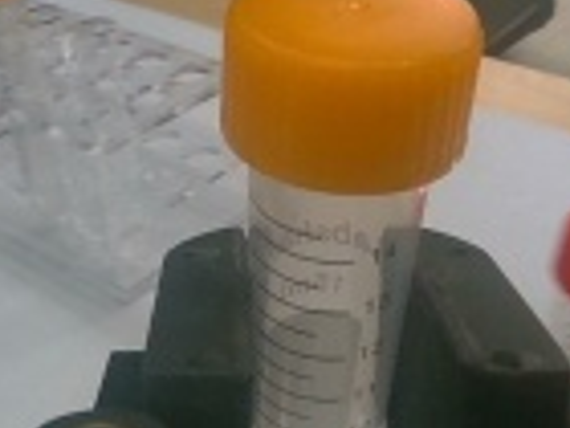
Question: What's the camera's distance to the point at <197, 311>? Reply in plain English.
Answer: It's about 3.3 inches away.

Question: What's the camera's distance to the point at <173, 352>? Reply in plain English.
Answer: It's about 3.1 inches away.

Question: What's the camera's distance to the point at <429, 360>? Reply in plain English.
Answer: It's about 3.3 inches away.

